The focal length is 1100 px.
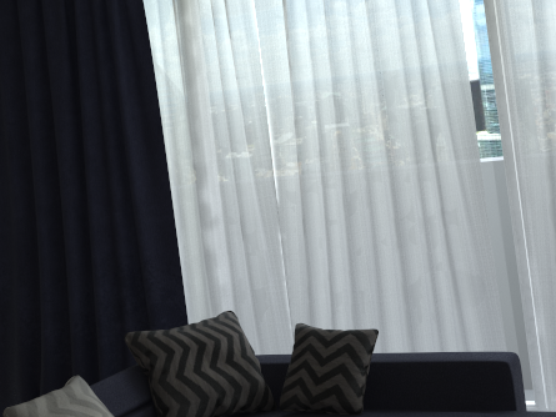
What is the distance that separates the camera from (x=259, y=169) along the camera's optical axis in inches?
231

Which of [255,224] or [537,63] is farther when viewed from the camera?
[255,224]

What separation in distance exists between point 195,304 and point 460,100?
186cm

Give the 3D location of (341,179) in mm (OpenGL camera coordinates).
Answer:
(324, 151, -5634)

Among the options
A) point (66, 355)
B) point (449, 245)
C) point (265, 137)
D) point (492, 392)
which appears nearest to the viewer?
point (492, 392)

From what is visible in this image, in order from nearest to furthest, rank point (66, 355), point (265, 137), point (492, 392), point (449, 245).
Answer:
point (492, 392)
point (449, 245)
point (265, 137)
point (66, 355)

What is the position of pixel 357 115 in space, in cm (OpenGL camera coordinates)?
(41, 47, -559)

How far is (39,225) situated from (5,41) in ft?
3.54

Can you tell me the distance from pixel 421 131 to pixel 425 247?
1.88 ft

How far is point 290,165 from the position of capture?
5804 mm

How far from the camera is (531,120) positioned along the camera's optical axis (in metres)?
5.19

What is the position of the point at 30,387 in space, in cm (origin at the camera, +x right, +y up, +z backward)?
(-142, -102, -658)

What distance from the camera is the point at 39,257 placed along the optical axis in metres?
6.38

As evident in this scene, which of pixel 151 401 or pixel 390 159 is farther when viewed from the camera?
pixel 390 159

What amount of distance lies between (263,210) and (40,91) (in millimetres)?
1517

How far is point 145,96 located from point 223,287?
1115 millimetres

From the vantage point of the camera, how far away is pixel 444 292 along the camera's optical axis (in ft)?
18.1

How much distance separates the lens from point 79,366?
20.8 feet

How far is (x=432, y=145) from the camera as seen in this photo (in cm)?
539

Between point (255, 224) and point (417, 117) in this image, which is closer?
point (417, 117)

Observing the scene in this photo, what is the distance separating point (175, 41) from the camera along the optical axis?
19.8ft

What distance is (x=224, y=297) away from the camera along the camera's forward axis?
239 inches

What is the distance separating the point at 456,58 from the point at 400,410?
5.46 feet
